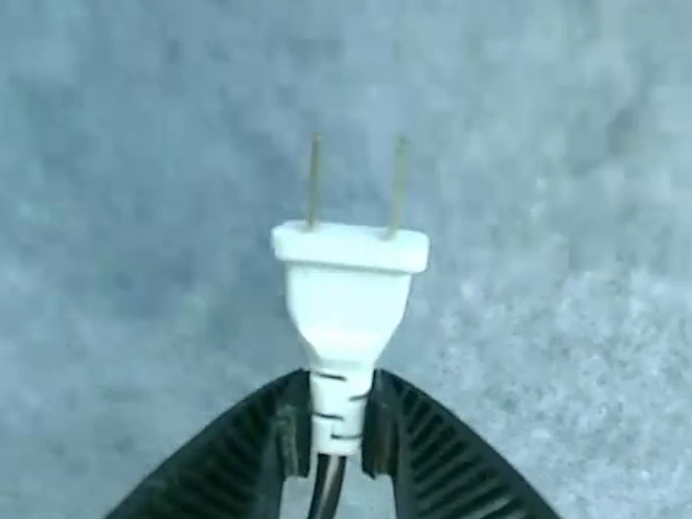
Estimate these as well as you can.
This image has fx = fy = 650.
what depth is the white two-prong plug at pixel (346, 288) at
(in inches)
Maybe 4.2 in.
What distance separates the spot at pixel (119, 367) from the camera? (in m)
About 0.137 m.
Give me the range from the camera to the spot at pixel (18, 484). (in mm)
Close to 139 mm.
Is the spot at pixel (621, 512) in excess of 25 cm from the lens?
no
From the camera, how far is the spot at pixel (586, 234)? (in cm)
Maybe 14.3 cm.
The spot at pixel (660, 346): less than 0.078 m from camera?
no
